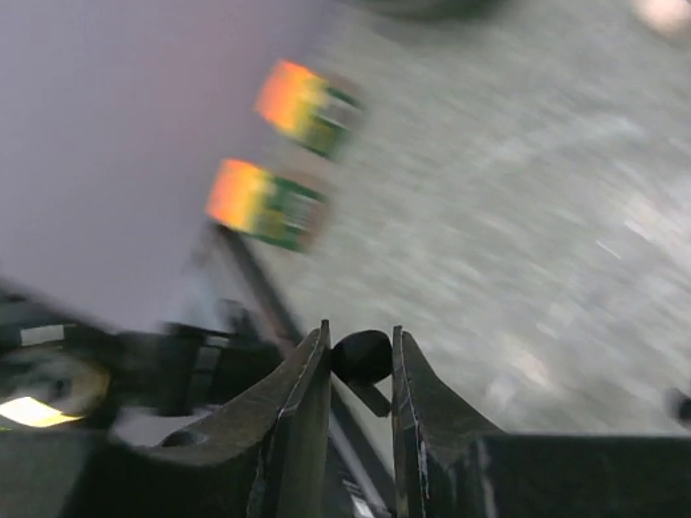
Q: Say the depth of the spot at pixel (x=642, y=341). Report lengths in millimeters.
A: 295
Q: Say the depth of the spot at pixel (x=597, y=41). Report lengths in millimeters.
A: 379
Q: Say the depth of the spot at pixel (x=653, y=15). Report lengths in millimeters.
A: 332
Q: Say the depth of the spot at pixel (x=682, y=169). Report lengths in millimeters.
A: 305
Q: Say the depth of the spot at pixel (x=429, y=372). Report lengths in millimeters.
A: 106
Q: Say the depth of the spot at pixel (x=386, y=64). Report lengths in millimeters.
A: 589
